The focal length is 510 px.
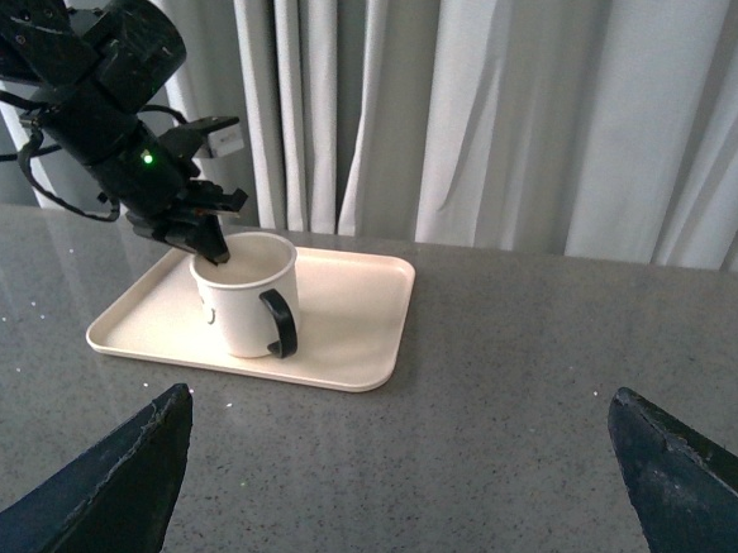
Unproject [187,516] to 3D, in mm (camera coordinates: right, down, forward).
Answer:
(-123, 163, 333)

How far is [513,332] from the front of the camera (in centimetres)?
50.8

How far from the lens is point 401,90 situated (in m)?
0.588

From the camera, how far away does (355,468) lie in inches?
14.46

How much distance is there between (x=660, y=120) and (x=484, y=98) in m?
0.179

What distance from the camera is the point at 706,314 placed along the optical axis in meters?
0.536

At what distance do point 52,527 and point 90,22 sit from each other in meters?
0.348

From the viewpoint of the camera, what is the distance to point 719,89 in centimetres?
50.0

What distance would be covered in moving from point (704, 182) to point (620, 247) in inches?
4.32

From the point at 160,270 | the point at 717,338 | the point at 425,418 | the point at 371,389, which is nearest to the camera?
the point at 425,418

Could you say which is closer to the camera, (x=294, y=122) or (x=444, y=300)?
(x=444, y=300)

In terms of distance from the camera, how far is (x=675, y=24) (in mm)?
472

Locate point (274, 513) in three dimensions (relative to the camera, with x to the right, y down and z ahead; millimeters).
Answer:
(-65, 161, 337)

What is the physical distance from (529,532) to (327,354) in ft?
0.745

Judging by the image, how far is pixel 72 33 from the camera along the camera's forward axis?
1.002ft

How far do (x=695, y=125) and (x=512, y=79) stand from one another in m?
0.192

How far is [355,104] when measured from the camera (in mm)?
599

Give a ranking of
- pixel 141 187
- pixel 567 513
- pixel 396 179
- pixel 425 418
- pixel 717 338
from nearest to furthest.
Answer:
pixel 567 513 < pixel 141 187 < pixel 425 418 < pixel 717 338 < pixel 396 179

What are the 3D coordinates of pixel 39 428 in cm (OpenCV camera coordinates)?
(-26.6, 12.3, 39.6)

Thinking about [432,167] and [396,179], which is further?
[396,179]

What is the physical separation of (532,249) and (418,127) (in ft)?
0.712

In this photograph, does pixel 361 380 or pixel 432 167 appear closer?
pixel 361 380

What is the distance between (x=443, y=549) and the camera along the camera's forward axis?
31.6cm
